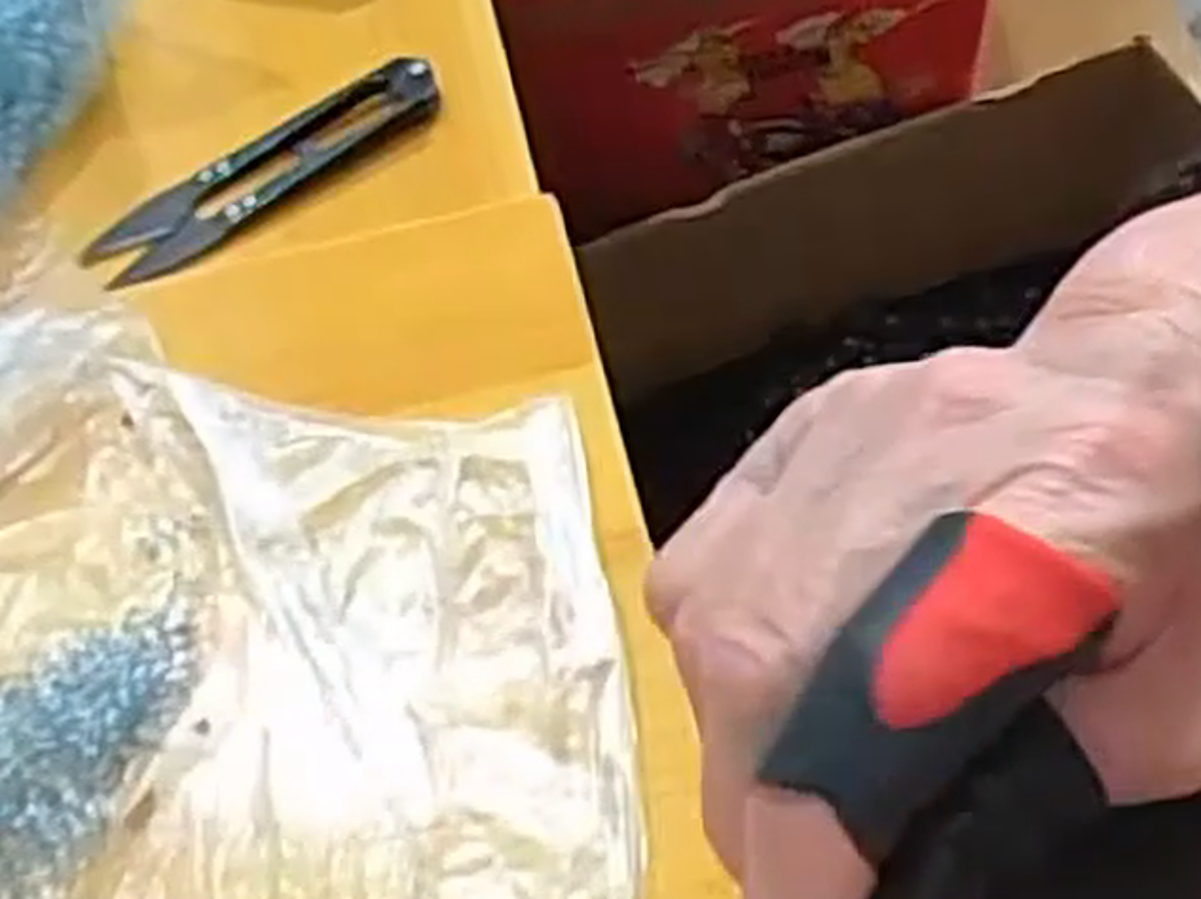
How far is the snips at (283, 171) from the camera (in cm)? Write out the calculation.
Edge pixels: (90, 267), (427, 60)
Real size ≈ 10.5 cm
Size in the image = √((427 − 90)² + (267 − 60)²) = 395 px
Focal length ≈ 1430 px
Distance = focal length × real size / size in the image = 1430 × 10.5 / 395 = 38.0 cm
